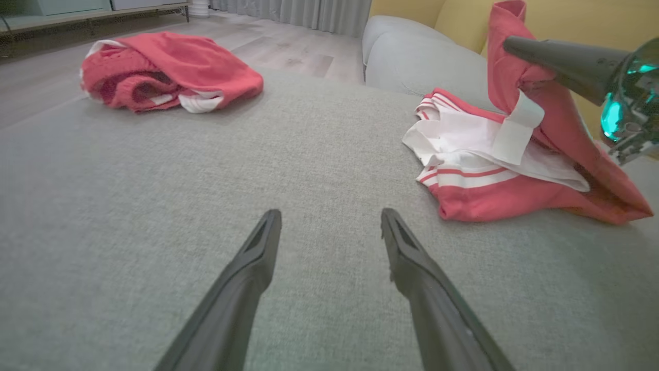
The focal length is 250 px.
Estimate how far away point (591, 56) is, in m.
0.151
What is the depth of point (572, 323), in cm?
15.1
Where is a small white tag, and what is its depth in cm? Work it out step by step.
Position in the image: (517, 131)
Opposite edges: (503, 121), (530, 136)
Size in pixels = sqrt((530 - 503)^2 + (136 - 121)^2) = 31 px
Real size ≈ 2.3 cm
Distance = focal length * real size / size in pixels = 250 * 2.3 / 31 = 18.5 cm
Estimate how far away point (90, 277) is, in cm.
13.0
